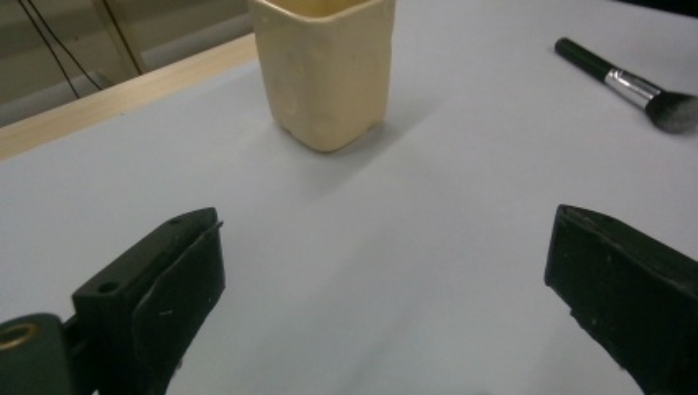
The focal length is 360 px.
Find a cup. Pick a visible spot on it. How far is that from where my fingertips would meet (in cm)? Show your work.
Where the fingertips would meet: at (382, 218), depth ~ 11.2 cm
Cup: at (323, 69), depth ~ 22.8 cm
Ahead = object depth - fingertip depth = 22.8 - 11.2 = 11.6 cm
Right of the fingertips ~ -2.7 cm
Down from the fingertips ~ -8.8 cm
Straight-line distance = sqrt(ahead**2 + right**2 + down**2) = sqrt(11.6**2 + (-2.7)**2 + (-8.8)**2) = 14.8 cm
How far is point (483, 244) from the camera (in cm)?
23.1
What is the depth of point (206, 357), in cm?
18.5
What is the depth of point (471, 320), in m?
0.20
